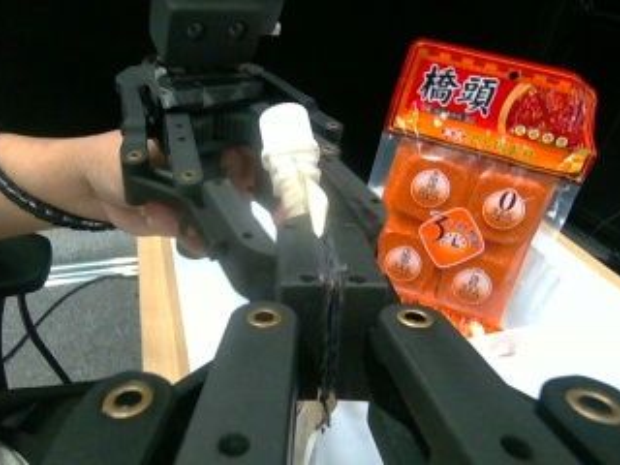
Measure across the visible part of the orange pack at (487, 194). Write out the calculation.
Actual span ≈ 18.0 cm
Edges: (374, 165), (565, 215)
Span in pixels = √((565 − 374)² + (215 − 165)²) = 197 px
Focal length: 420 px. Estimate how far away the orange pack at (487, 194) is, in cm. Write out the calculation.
Distance from the camera = focal length × actual span / span in pixels = 420 × 18.0 / 197 = 38.4 cm
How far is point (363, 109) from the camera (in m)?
1.207
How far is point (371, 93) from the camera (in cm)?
118.4
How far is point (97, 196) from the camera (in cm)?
29.0
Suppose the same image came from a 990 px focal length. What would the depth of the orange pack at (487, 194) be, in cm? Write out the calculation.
Distance from the camera = focal length × actual span / span in pixels = 990 × 18.0 / 197 = 90.5 cm
